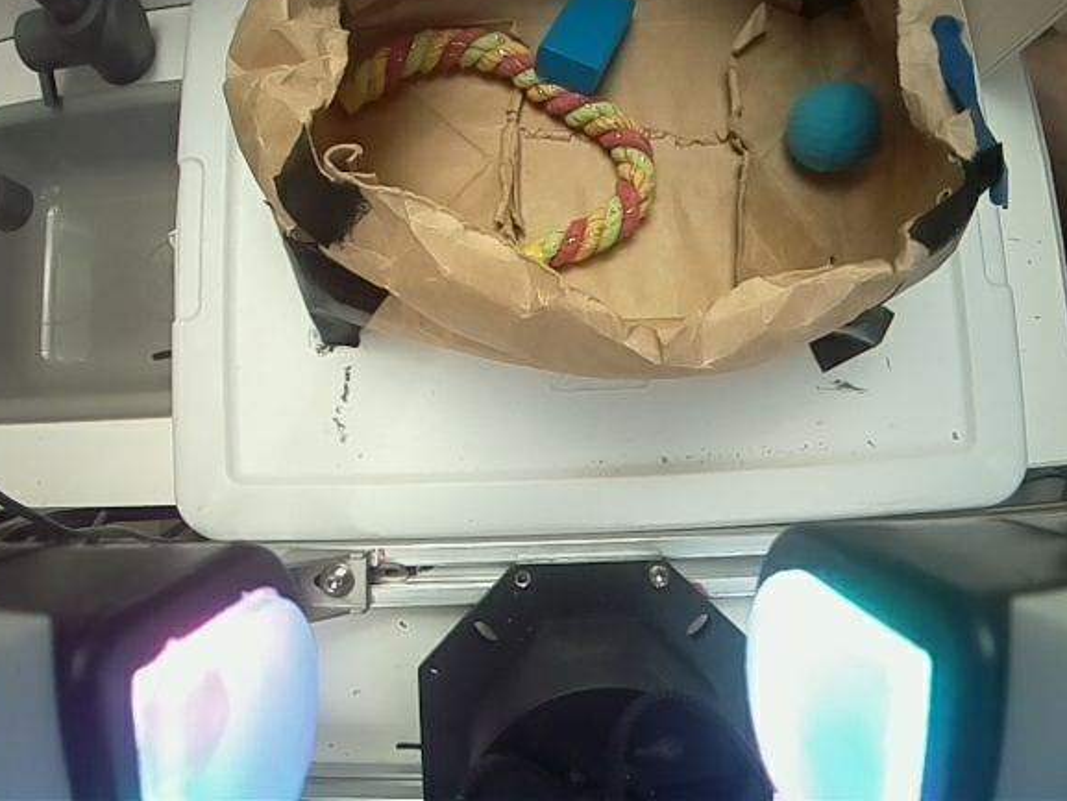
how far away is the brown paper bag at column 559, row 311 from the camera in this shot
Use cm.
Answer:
16.3
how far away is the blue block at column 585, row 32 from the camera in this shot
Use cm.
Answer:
27.2
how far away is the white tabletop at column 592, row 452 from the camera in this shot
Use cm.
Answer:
27.9
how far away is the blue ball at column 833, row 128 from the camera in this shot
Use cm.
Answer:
25.8
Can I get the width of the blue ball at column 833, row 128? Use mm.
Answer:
40
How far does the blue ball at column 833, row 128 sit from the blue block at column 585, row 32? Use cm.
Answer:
11.8
